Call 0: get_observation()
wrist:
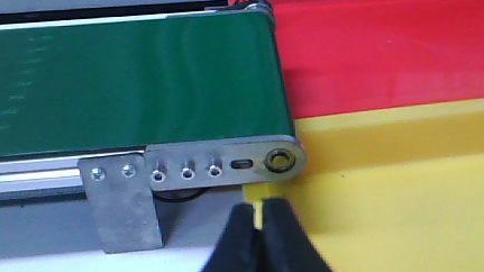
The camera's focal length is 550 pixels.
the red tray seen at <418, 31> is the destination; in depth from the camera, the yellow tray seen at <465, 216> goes farther
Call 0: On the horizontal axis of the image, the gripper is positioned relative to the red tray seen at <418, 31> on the left.
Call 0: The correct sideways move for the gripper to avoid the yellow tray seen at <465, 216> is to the left.
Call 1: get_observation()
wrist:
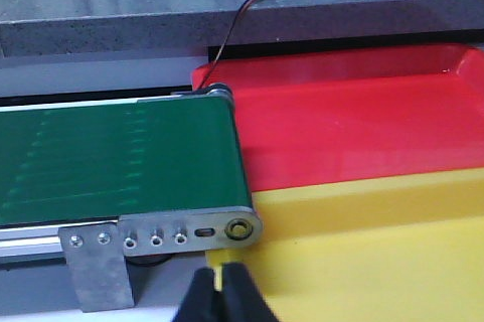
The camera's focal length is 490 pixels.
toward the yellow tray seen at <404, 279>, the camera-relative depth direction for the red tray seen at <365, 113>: closer
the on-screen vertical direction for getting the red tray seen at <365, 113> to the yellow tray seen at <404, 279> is down
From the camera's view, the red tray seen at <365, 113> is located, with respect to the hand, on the right.
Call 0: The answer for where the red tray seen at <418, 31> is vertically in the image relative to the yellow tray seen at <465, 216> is up.
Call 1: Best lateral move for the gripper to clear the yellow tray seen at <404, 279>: left.
